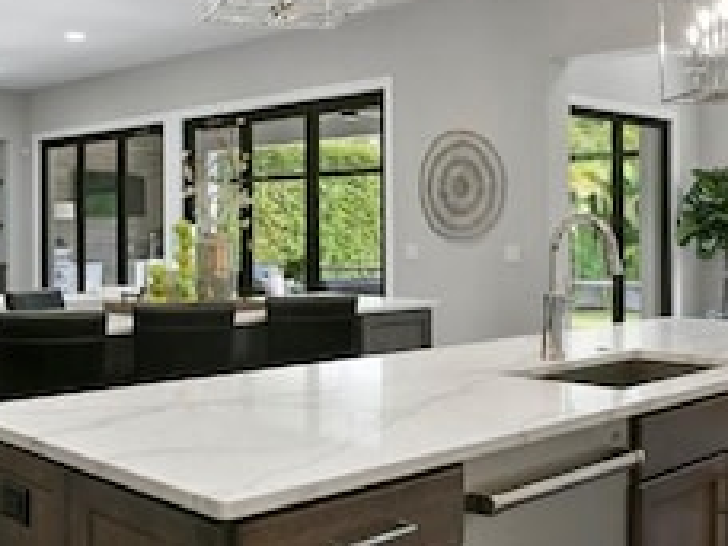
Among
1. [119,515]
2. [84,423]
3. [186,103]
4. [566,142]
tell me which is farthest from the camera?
[186,103]

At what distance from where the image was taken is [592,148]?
26.9ft

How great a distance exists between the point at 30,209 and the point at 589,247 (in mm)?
6588

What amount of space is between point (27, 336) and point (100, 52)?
6.23 m

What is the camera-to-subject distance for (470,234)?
261 inches

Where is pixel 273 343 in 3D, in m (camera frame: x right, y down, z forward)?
(-0.37, 0.28, 3.97)

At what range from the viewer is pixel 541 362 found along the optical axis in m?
2.84

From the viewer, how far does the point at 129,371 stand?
3.72 m

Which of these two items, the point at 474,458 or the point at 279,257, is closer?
the point at 474,458

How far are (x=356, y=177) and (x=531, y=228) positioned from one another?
6.02 ft

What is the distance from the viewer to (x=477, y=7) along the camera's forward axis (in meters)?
6.59

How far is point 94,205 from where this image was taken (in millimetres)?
10807

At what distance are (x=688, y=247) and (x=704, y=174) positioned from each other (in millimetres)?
787

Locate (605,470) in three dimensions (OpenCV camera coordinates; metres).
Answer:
(0.52, 0.42, 2.12)

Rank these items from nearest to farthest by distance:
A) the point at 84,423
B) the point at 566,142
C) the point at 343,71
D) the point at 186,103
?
the point at 84,423 < the point at 566,142 < the point at 343,71 < the point at 186,103

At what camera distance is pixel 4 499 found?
2008mm

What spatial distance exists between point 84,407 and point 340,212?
5716mm

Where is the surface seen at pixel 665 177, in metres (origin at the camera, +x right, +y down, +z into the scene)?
(2.84, -0.92, 9.17)

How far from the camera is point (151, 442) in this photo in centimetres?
182

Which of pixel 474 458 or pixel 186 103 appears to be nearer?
pixel 474 458

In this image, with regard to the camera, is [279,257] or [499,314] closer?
[499,314]

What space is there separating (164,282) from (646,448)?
243 cm

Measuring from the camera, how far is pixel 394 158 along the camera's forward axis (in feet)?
23.5
